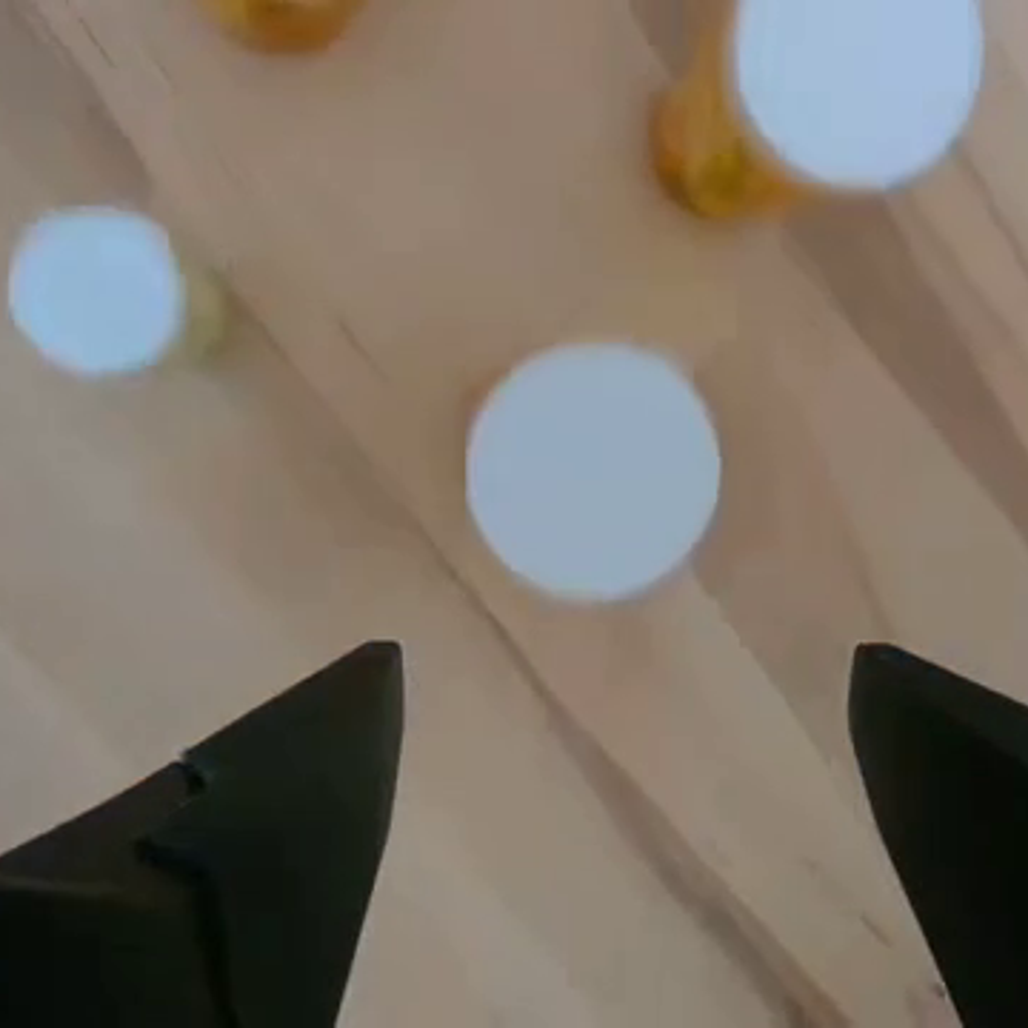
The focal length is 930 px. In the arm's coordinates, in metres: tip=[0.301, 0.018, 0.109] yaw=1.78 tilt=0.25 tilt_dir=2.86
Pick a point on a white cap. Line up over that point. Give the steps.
White cap: pixel (592, 438)
Where the gripper would land: (576, 586)
Offset right in the image ≈ 0.002 m
Offset up in the image ≈ 0.026 m
Image right, in the arm's axes = (cos(yaw), sin(yaw)) = (cos(1.78), sin(1.78)) = (-0.208, 0.978)
Image up, in the arm's axes = (-sin(yaw), cos(yaw)) = (-0.978, -0.208)
Move = offset right · image right + offset up · image up = 0.002 · (-0.208, 0.978) + 0.026 · (-0.978, -0.208) = (-0.026, -0.003) m
Goal = tip + move = (0.301, 0.018) + (-0.026, -0.003) = (0.275, 0.015) m
Distance to move = √((-0.026)² + (-0.003)²) = 0.026 m
Lined up already (within 0.02 m)? 0.026 ≥ 0.02, so no
